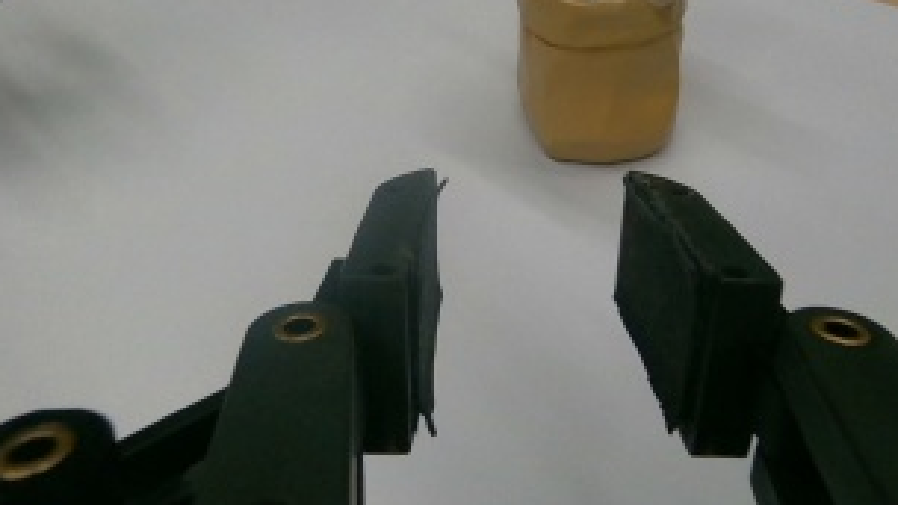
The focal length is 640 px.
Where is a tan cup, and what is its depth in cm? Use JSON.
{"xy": [598, 45], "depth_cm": 24.6}
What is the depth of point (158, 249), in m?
0.277
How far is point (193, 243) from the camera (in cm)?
27.8
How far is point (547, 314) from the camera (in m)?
0.236
